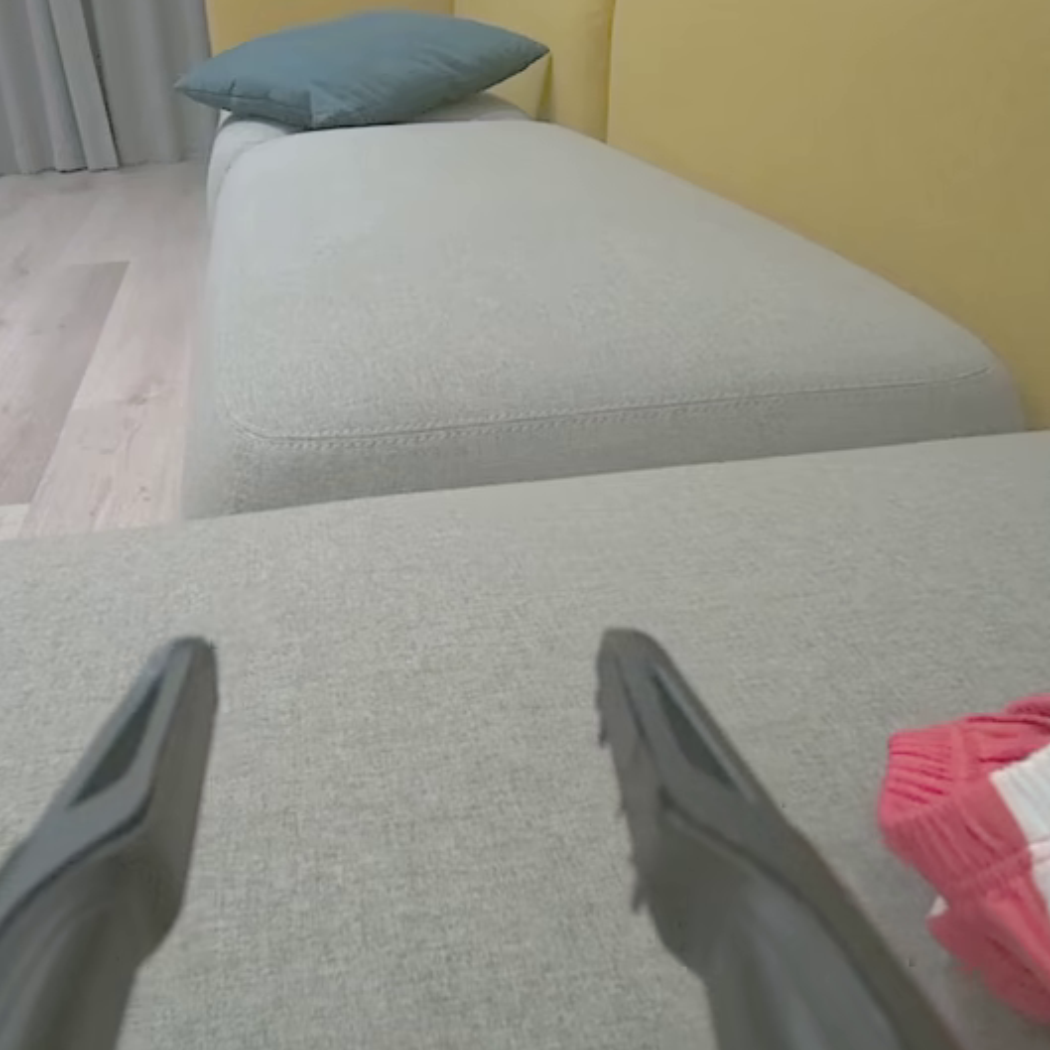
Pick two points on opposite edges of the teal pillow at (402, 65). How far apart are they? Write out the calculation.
Actual span ≈ 65.5 cm
Edge pixels: (177, 84), (547, 53)
Apparent span = √((547 − 177)² + (84 − 53)²) = 371 px
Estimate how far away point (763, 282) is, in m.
0.702
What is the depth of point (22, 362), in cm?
170.6
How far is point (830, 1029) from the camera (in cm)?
6.3
